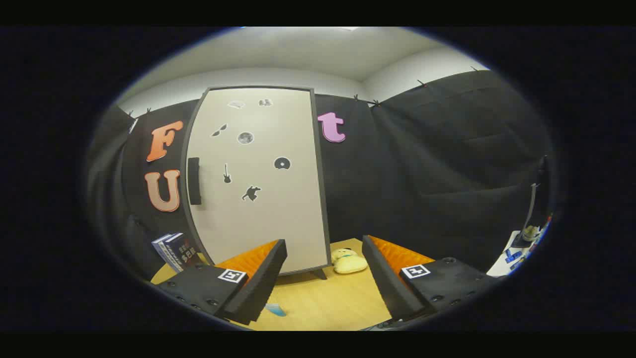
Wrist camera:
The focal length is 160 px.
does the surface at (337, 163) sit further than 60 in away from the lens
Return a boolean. False
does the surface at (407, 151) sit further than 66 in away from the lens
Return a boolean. False
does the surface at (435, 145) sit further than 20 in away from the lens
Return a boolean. True
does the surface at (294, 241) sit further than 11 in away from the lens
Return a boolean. True
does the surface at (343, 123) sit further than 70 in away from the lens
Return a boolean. False
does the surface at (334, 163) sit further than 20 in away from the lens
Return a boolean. True
